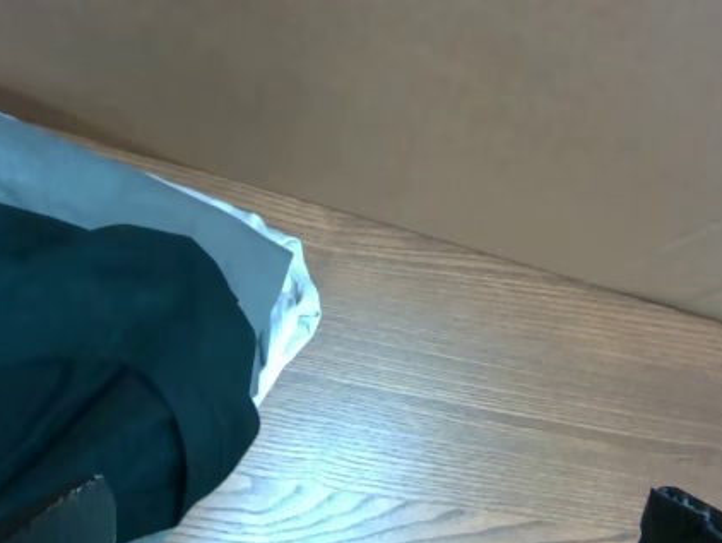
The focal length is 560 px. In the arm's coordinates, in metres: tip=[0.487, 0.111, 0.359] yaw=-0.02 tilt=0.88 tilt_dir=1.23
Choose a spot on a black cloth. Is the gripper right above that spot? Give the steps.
Black cloth: pixel (41, 348)
Where the gripper would land: (203, 517)
Error right in the image ≈ -0.102 m
Error up in the image ≈ 0.079 m
Image right, in the arm's axes = (cos(yaw), sin(yaw)) = (cos(-0.02), sin(-0.02)) = (1.000, -0.020)
Image up, in the arm's axes = (-sin(yaw), cos(yaw)) = (0.020, 1.000)
Move = error right × image right + error up × image up = -0.102 × (1.000, -0.020) + 0.079 × (0.020, 1.000) = (-0.100, 0.081) m
Target = tip + move = (0.487, 0.111) + (-0.100, 0.081) = (0.387, 0.192) m
Length of the move = √((-0.100)² + 0.081²) = 0.129 m
Lined up (within 0.02 m)? 0.129 ≥ 0.02, so no
